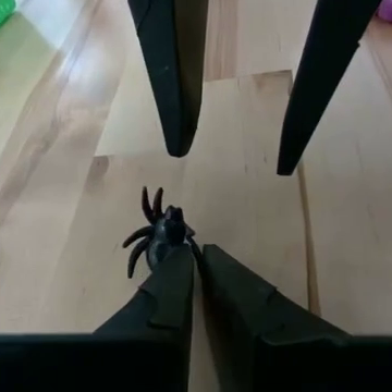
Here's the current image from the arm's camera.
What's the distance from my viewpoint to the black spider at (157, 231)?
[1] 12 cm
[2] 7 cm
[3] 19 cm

1

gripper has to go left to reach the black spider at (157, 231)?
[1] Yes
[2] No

1

